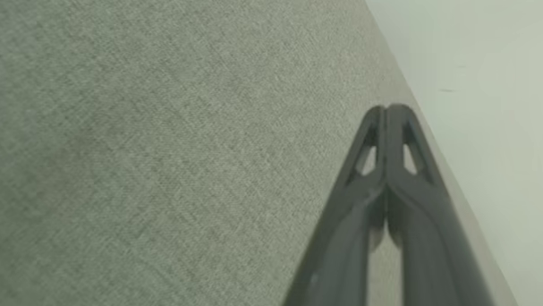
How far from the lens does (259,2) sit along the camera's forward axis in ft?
0.947

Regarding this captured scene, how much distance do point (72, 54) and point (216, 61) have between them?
0.249 feet

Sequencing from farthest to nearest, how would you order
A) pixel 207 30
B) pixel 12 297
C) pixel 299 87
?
1. pixel 299 87
2. pixel 207 30
3. pixel 12 297

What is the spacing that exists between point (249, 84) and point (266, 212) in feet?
0.244

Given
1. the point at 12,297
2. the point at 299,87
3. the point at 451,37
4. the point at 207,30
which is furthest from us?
the point at 451,37

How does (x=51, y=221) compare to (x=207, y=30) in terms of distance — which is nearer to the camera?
(x=51, y=221)

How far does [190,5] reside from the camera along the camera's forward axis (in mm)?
239

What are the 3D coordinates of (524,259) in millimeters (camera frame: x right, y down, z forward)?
(484, 212, 770)

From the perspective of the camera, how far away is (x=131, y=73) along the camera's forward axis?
0.201 m

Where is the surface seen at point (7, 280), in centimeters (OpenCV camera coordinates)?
(-7.7, 3.8, 15.4)

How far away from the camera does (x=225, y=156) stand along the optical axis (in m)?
0.230

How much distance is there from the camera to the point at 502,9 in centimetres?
52.9

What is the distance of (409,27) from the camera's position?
0.588m

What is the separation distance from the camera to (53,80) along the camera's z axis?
17.6cm

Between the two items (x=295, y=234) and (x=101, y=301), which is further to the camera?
(x=295, y=234)

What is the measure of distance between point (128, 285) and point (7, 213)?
0.048 metres

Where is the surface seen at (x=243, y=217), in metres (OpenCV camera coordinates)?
(-0.012, 0.032, 0.228)

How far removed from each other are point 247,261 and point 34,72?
0.119 metres

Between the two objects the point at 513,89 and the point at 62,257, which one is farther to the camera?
the point at 513,89

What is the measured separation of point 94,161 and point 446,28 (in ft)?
1.742

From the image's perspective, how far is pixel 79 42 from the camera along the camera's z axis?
18.6cm

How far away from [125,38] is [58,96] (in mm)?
42

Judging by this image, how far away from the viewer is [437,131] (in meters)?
0.669
